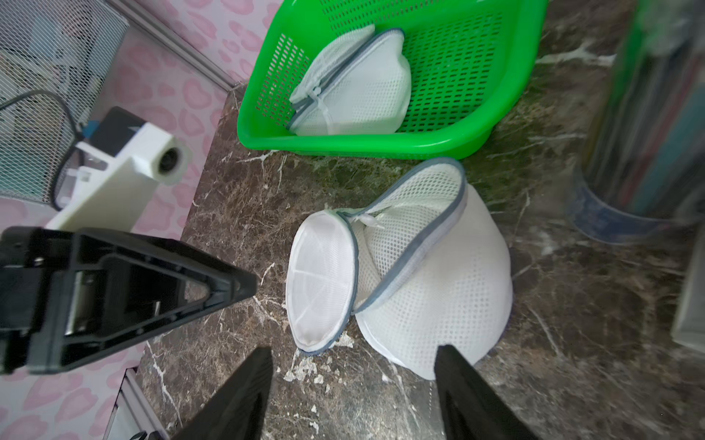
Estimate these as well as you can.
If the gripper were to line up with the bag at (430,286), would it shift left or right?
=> Pretty sure it's right.
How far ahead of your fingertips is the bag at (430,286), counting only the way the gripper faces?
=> It's 8.2cm.
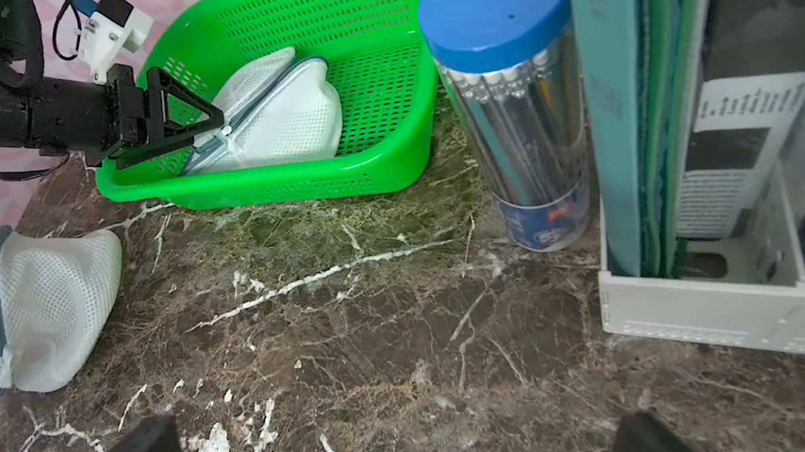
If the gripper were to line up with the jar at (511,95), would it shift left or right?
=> Pretty sure it's right.
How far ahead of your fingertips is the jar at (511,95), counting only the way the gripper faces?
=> It's 14.2cm.
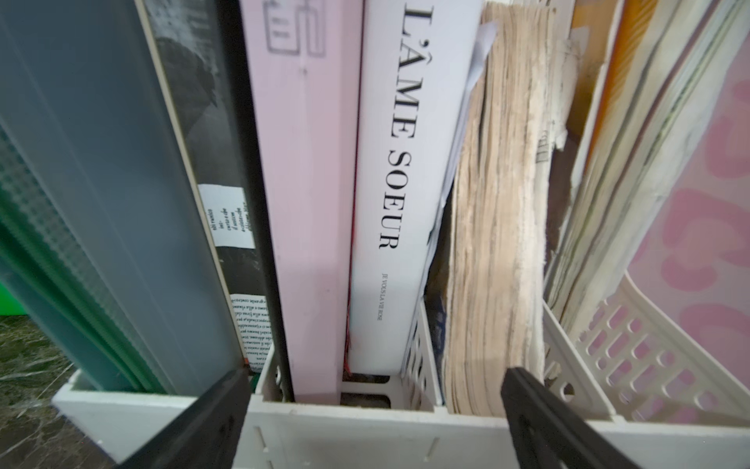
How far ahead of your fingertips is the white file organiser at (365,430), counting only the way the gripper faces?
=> It's 0.6cm.
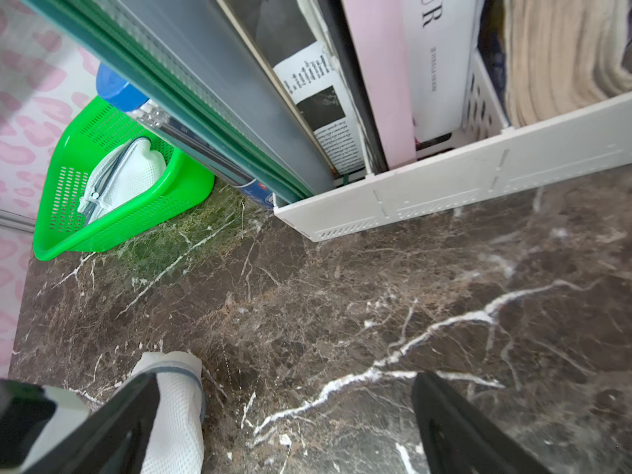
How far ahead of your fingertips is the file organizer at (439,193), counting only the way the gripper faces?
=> It's 14.5cm.
